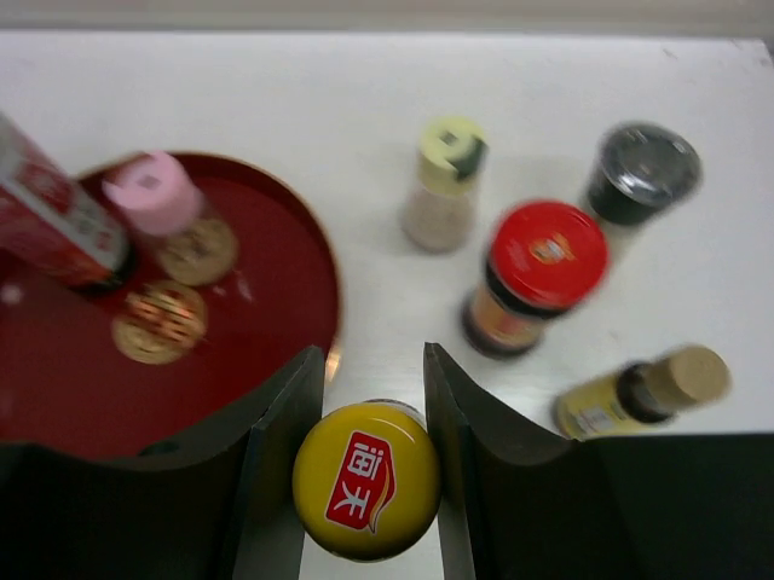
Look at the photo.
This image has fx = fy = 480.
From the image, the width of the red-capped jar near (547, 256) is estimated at 5.6cm.
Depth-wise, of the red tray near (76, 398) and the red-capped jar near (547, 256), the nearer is the red-capped jar.
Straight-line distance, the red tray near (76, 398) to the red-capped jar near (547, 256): 35.3cm.
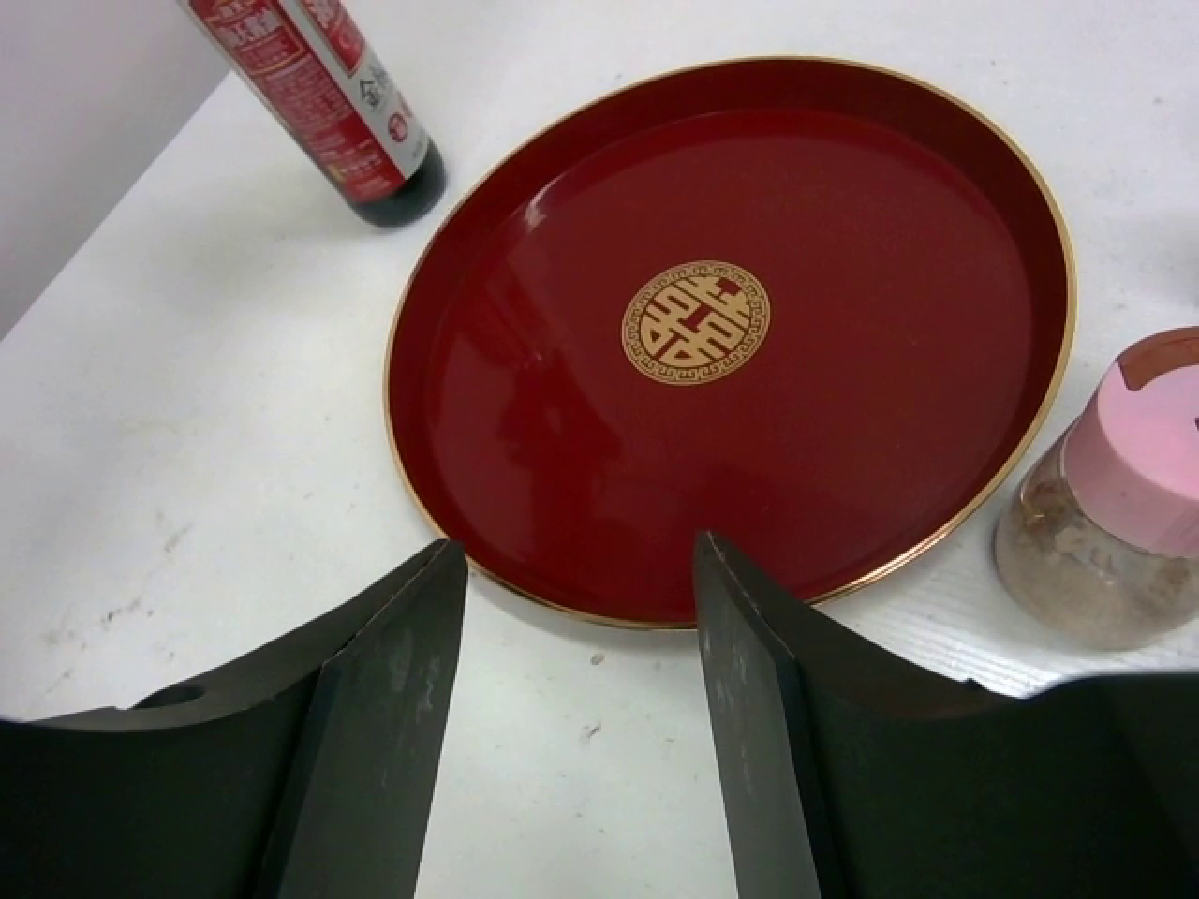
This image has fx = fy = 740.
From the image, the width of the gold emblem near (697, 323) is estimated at 7.0cm.
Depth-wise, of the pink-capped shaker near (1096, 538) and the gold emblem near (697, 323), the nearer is the pink-capped shaker.
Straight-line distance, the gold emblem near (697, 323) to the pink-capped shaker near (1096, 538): 19.5cm.
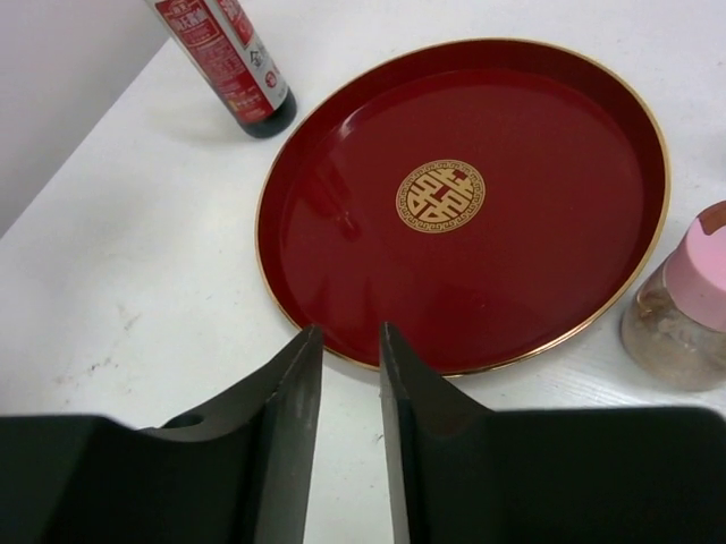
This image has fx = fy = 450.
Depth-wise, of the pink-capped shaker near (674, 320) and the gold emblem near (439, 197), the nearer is the pink-capped shaker.
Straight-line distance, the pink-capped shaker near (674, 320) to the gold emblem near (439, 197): 19.0cm.
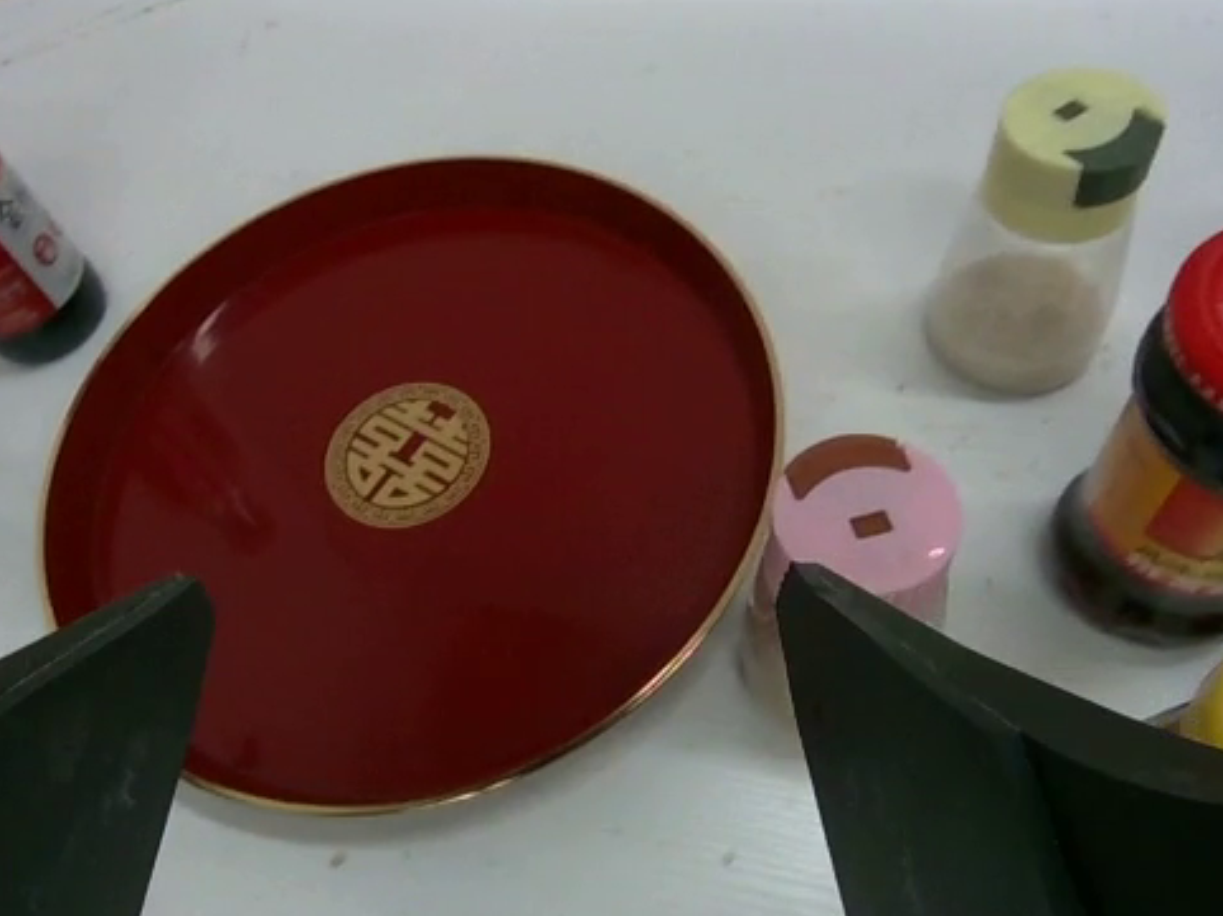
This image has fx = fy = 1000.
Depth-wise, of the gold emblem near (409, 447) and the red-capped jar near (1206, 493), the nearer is the red-capped jar.
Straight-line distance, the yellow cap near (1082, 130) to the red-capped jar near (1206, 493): 12.2cm.
